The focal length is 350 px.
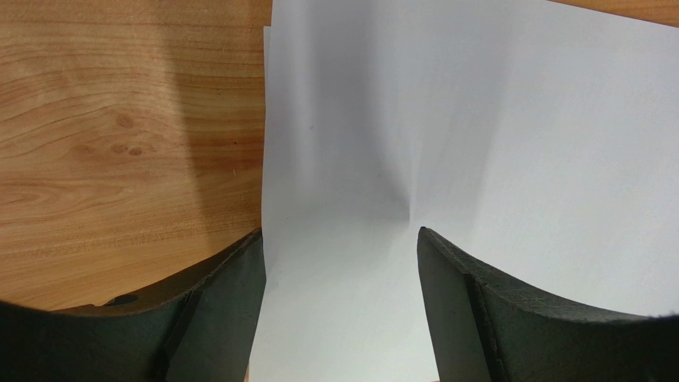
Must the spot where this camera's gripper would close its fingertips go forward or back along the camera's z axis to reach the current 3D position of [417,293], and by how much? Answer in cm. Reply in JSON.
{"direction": "forward", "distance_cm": 4.1}

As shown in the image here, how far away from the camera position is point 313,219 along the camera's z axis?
15.4 centimetres

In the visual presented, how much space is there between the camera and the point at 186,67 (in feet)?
0.379

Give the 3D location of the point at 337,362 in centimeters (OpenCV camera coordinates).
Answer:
(-0.4, 10.0, 20.4)

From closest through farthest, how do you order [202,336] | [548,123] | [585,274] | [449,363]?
[202,336] → [449,363] → [548,123] → [585,274]

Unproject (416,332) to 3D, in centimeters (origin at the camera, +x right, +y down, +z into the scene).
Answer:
(4.3, 8.3, 20.5)

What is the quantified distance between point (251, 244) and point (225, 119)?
4.7 centimetres

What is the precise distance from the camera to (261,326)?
178 millimetres

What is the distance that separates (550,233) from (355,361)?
13.4 cm

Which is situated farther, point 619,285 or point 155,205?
point 619,285

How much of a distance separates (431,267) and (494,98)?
0.075m

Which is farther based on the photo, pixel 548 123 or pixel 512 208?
pixel 512 208

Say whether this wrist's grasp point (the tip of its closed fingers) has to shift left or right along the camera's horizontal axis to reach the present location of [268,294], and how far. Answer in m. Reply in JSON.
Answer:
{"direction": "left", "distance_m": 0.037}

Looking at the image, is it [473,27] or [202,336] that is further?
[473,27]

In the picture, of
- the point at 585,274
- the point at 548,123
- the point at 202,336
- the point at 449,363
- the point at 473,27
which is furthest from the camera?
the point at 585,274

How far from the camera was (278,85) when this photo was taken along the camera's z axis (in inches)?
4.88

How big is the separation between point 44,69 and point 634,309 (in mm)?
346

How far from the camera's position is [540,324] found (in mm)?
58

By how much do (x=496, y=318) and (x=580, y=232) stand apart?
0.154 m

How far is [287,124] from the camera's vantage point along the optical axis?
0.431 feet

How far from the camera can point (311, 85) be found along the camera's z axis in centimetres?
12.6

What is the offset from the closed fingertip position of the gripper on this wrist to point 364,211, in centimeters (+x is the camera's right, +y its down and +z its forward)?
(1.0, -1.1, 0.9)

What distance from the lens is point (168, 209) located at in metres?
0.138

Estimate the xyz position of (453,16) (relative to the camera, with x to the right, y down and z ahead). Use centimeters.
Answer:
(4.0, -6.5, 12.4)

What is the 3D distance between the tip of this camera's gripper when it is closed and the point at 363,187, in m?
0.024

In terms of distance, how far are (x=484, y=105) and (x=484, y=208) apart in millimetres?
53

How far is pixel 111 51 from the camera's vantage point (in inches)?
4.29
